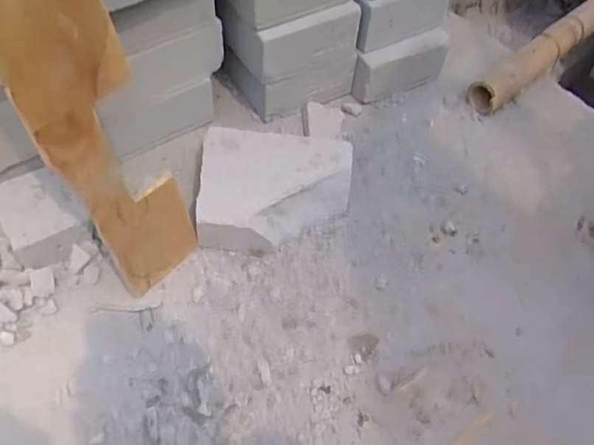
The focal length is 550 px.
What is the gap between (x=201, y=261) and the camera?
0.89 m

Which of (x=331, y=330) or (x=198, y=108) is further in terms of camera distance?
(x=198, y=108)

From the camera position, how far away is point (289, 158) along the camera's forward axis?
927 millimetres

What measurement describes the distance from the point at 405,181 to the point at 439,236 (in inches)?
5.28

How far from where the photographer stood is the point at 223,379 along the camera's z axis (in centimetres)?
77.4

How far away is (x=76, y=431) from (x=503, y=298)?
660 mm

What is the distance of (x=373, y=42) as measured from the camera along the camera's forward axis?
3.431 feet

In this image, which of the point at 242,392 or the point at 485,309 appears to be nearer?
the point at 242,392

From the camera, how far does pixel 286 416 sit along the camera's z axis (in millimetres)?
751

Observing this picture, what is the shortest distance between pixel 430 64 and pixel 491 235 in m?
0.40

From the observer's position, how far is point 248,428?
0.74 metres

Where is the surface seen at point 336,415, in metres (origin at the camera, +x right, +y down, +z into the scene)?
(0.054, 0.267, 0.754)

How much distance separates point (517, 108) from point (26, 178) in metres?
0.94

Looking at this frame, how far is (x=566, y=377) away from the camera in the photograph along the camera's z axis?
804 millimetres

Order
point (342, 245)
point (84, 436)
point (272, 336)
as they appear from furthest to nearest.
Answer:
point (342, 245), point (272, 336), point (84, 436)

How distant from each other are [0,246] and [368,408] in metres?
0.61

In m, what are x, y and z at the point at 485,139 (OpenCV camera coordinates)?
(0.379, -0.168, 1.092)

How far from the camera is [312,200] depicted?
2.987ft

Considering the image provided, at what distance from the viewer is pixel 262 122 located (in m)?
1.08

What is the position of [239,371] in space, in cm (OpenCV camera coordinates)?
(-8.2, 21.2, 78.1)

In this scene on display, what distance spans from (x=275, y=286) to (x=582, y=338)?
484 mm

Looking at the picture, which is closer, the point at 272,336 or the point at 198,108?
the point at 272,336

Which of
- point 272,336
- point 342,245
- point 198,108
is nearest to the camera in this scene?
point 272,336
